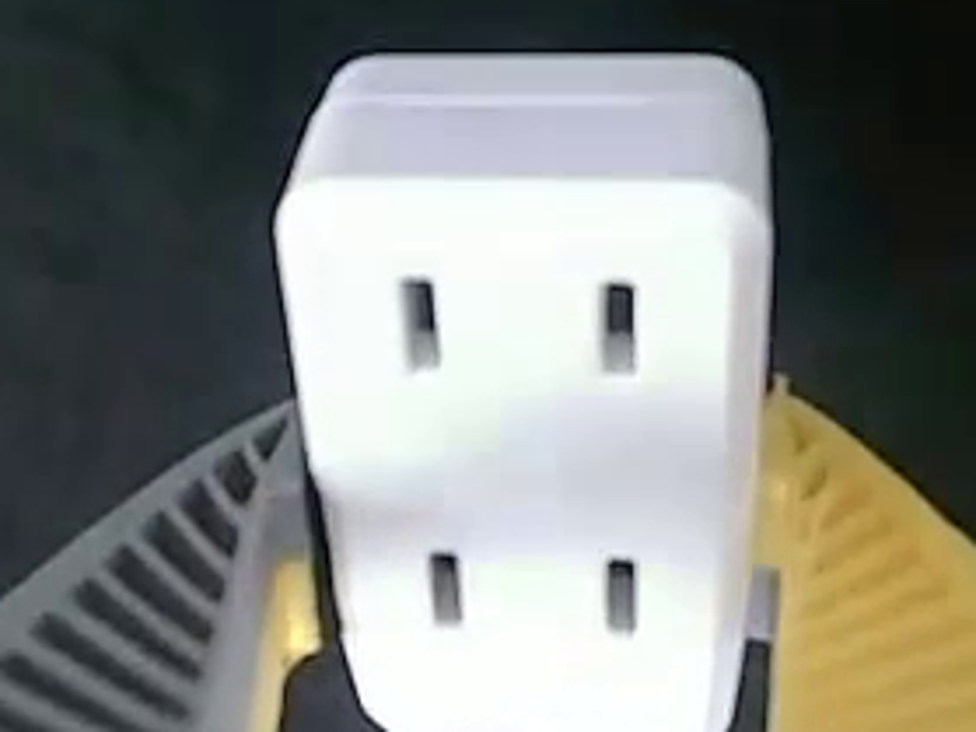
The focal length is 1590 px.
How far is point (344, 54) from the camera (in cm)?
13.8
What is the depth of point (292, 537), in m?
0.111
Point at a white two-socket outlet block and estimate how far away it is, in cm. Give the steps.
Position in the image: (526, 330)
Edges: (299, 409), (760, 409)
Apparent size = 760 - 299 = 461 px
Actual size ≈ 3.2 cm
Distance from the camera = focal length × actual size / apparent size = 1590 × 3.2 / 461 = 11.0 cm
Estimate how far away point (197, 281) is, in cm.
14.6
